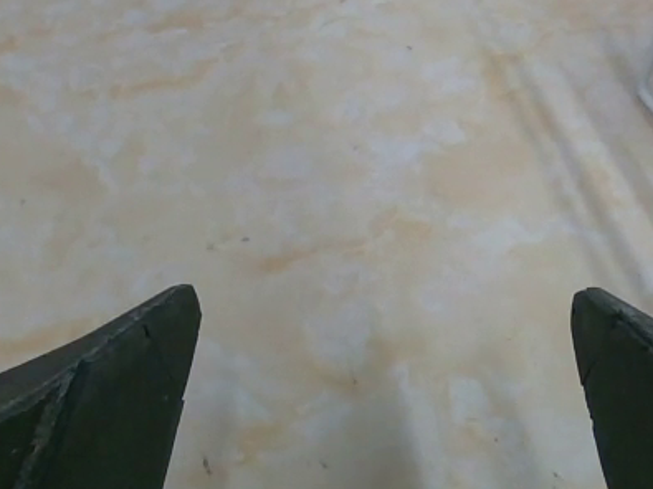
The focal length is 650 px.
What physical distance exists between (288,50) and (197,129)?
0.232ft

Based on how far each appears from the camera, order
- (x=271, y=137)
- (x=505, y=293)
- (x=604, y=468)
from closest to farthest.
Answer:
(x=604, y=468) < (x=505, y=293) < (x=271, y=137)

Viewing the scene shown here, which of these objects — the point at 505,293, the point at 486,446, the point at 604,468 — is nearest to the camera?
the point at 604,468

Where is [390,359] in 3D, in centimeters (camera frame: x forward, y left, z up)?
(23.3, -2.3, -4.1)

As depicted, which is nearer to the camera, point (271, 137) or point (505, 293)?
point (505, 293)

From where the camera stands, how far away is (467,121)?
30.1cm

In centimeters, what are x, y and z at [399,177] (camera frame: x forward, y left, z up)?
(28.4, -3.2, 3.0)

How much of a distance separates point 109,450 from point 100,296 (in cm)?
16.2

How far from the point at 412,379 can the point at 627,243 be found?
10.6cm

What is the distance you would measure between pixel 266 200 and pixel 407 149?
0.068 metres

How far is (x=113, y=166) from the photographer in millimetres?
303

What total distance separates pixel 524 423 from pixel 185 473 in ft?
0.370

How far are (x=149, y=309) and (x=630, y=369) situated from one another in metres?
0.091

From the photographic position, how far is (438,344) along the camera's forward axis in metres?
0.234

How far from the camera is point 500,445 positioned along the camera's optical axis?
21.0 cm

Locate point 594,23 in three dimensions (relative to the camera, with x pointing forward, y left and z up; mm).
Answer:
(337, -146, 121)

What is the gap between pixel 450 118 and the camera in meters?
0.303

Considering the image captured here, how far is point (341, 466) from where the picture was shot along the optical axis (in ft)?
0.696

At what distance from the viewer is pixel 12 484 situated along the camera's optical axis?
0.082m

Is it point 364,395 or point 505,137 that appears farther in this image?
point 505,137

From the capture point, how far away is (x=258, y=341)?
242 mm

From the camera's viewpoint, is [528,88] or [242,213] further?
[528,88]

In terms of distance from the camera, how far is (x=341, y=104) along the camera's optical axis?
0.315 metres
